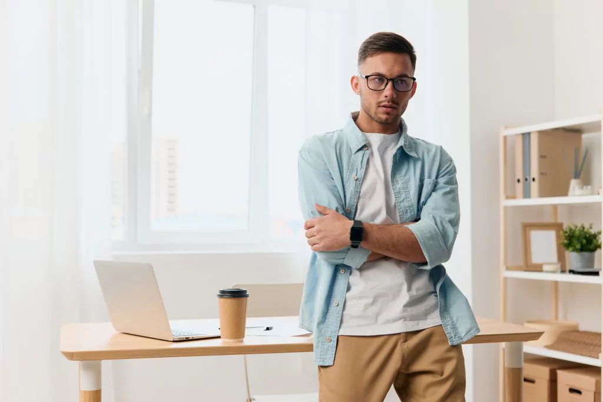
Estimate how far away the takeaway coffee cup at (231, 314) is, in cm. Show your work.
Edges: (233, 288), (233, 340)
Real size ≈ 14.3 cm
Size in the image = 340 - 288 = 52 px
Focal length ≈ 650 px
Depth = focal length · real size / size in the image = 650 · 14.3 / 52 = 178.8 cm
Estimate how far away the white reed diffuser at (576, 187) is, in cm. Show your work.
Edges: (574, 178), (574, 195)
Real size ≈ 8.1 cm
Size in the image = 195 - 178 = 17 px
Depth = focal length · real size / size in the image = 650 · 8.1 / 17 = 309.7 cm
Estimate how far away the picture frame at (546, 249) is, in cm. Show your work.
Edges: (540, 222), (540, 271)
Real size ≈ 24.1 cm
Size in the image = 271 - 222 = 49 px
Depth = focal length · real size / size in the image = 650 · 24.1 / 49 = 319.7 cm
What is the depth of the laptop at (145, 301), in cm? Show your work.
Edges: (94, 261), (218, 336)
Real size ≈ 39.9 cm
Size in the image = √((218 - 94)² + (336 - 261)²) = 145 px
Depth = focal length · real size / size in the image = 650 · 39.9 / 145 = 178.9 cm
